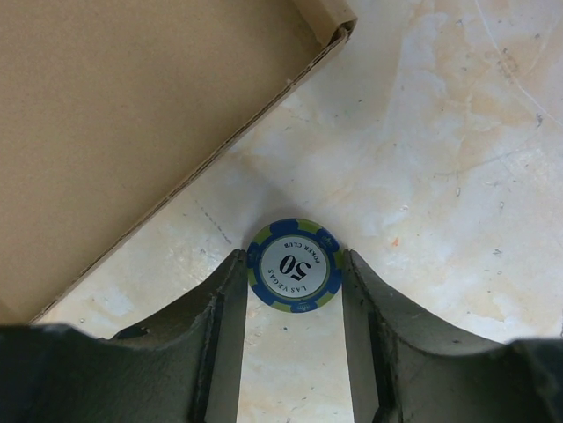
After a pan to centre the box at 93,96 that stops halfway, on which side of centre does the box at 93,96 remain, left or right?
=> Left.
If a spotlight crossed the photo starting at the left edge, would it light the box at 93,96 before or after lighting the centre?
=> Before.
